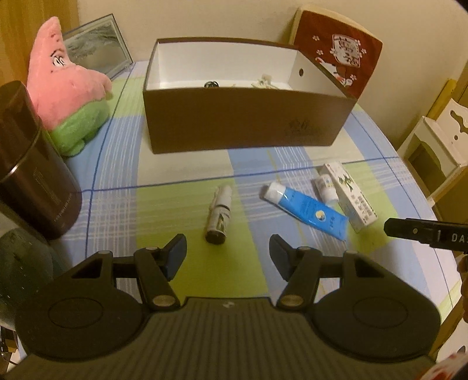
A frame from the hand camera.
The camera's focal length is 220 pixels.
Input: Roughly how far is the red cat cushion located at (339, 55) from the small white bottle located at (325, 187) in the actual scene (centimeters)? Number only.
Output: 38.6
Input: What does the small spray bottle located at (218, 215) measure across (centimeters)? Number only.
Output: 2.9
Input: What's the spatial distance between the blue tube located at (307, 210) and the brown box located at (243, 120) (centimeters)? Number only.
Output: 16.1
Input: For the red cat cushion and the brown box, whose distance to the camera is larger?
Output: red cat cushion
